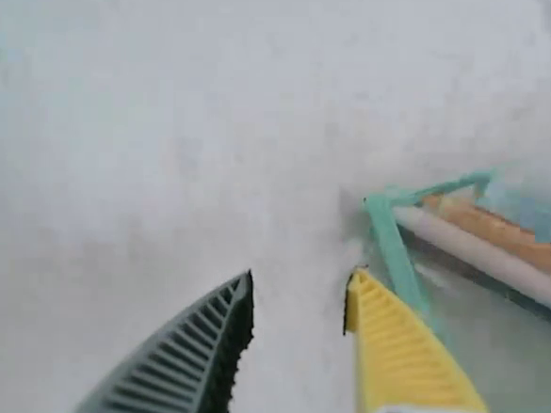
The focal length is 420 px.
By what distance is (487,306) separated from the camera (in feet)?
0.691

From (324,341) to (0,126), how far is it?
21.0 cm

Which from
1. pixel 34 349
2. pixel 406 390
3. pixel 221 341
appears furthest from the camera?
pixel 34 349

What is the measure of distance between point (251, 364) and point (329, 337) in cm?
4.0

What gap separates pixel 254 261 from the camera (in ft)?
0.711

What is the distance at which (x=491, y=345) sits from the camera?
20.7cm

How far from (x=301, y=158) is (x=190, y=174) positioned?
0.060 meters

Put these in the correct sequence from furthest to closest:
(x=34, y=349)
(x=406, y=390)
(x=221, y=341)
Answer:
(x=34, y=349) → (x=221, y=341) → (x=406, y=390)

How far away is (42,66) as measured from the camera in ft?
0.807

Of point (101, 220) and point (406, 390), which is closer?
point (406, 390)

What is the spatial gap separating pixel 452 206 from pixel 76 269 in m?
0.191

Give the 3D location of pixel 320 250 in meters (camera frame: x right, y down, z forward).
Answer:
(0.023, 0.023, 0.217)

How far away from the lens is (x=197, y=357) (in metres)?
0.096

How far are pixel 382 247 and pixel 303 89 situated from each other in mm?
98

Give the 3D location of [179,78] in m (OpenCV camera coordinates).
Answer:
(-0.054, -0.072, 0.243)

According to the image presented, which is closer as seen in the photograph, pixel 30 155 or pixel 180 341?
pixel 180 341

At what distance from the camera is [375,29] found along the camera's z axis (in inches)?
9.75

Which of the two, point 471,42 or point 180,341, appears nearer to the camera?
point 180,341

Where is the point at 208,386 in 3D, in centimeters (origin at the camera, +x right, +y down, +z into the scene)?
(-1.4, 3.8, 9.1)

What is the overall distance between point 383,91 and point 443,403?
190mm

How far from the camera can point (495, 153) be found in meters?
0.226

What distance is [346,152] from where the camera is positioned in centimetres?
22.9

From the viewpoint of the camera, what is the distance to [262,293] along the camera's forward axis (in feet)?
0.698
